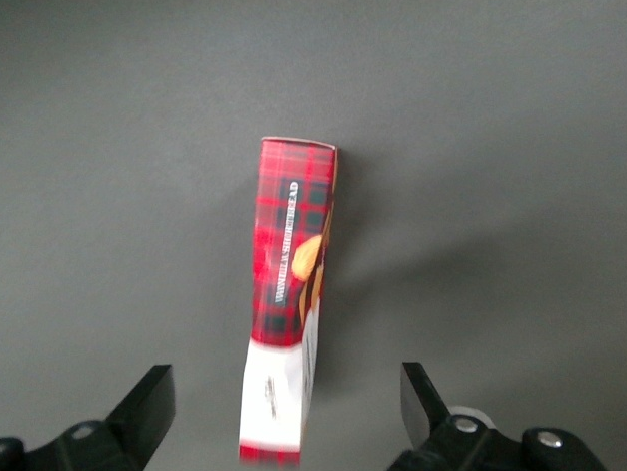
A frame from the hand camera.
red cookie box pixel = [289, 327]
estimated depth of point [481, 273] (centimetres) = 32.0
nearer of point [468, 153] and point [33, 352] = point [468, 153]
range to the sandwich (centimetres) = Not in frame.
